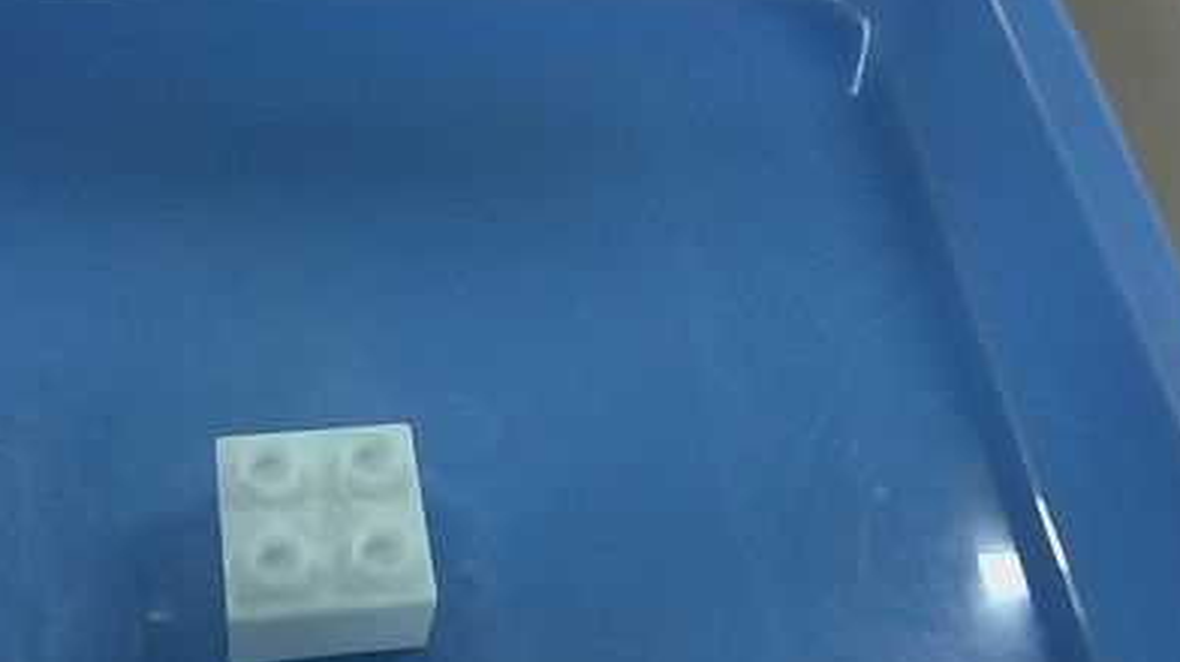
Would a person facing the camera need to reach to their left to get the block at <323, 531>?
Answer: No
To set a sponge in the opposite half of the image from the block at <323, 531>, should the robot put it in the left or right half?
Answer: Right
